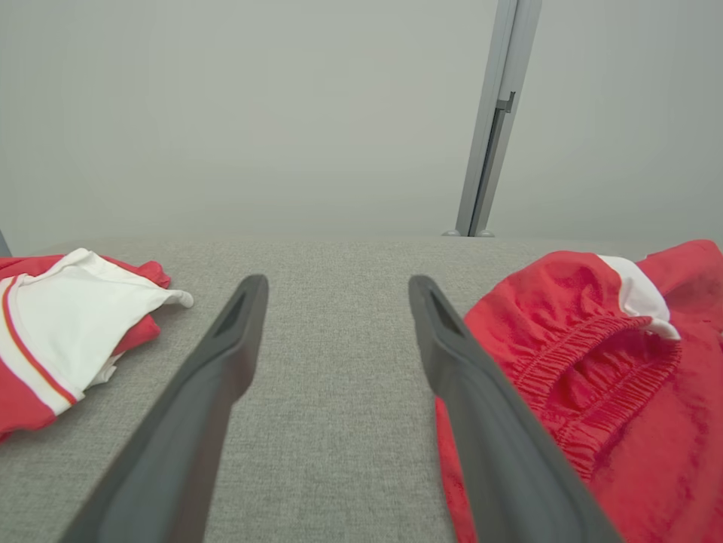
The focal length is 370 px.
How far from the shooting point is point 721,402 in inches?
7.37

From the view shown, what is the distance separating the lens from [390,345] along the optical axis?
265 mm

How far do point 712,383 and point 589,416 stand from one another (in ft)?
0.234

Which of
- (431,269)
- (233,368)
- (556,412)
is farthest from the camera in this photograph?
(431,269)

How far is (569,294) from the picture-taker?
0.247 metres

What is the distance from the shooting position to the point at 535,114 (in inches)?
25.17

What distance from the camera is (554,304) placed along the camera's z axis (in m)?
0.237

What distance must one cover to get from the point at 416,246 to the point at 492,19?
42.1cm

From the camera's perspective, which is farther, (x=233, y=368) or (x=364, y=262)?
(x=364, y=262)

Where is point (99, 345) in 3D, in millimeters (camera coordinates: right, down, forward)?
(-163, 46, 222)

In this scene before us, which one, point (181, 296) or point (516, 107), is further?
point (516, 107)

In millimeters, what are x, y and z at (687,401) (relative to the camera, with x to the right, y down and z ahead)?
(170, 68, 193)

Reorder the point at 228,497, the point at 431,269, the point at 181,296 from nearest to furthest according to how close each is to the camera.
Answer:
1. the point at 228,497
2. the point at 181,296
3. the point at 431,269

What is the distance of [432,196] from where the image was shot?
711 millimetres

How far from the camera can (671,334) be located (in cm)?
20.7

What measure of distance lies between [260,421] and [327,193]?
0.542m

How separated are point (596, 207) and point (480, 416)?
0.812m

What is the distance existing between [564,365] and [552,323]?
0.036 metres

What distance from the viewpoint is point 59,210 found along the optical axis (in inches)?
27.32

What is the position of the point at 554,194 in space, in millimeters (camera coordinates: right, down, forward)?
(371, -148, 716)

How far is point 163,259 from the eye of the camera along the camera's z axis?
0.366 metres

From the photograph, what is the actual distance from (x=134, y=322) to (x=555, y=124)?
2.310 feet

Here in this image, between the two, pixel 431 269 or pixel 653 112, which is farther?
pixel 653 112
